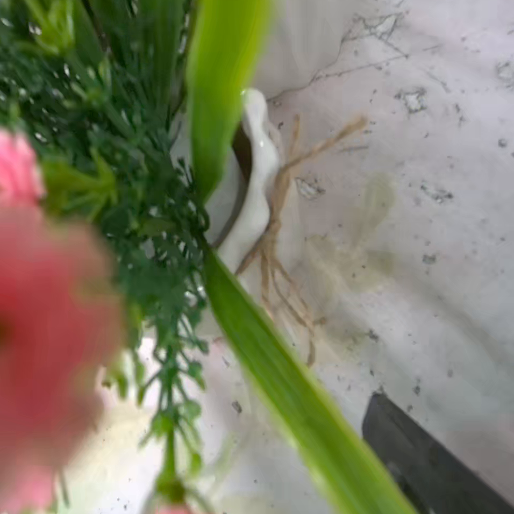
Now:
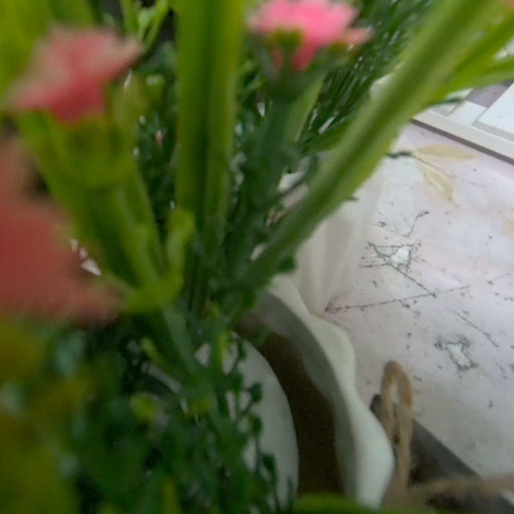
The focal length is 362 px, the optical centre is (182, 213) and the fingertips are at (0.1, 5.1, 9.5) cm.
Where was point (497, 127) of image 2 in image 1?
out of view
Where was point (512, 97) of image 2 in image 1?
out of view
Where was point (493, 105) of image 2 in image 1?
out of view
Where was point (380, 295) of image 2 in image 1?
[358, 62]
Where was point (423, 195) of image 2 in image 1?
out of view
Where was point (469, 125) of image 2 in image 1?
out of view
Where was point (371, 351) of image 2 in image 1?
[340, 108]
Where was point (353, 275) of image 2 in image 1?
[335, 48]
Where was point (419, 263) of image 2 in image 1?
[401, 30]
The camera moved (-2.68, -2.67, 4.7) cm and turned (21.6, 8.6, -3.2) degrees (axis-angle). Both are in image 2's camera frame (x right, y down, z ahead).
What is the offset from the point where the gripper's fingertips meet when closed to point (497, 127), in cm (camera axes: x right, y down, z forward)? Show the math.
Match in image 1: out of view, so can't triangulate
Estimated depth ≈ 18.8 cm
Right of the camera ≈ 16.4 cm
Down from the camera ≈ -4.2 cm
Offset = (right, down, depth) − fingertips = (16.4, -4.2, 18.8) − (0.1, 5.1, 9.5) = (16.3, -9.3, 9.3) cm
Between the fingers? no
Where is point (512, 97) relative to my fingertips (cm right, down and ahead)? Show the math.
Match in image 1: out of view, so can't triangulate
Estimated depth ≈ 20.0 cm
Right of the camera ≈ 18.3 cm
Down from the camera ≈ -6.0 cm
Offset = (right, down, depth) − fingertips = (18.3, -6.0, 20.0) − (0.1, 5.1, 9.5) = (18.2, -11.1, 10.5) cm
Between the fingers? no
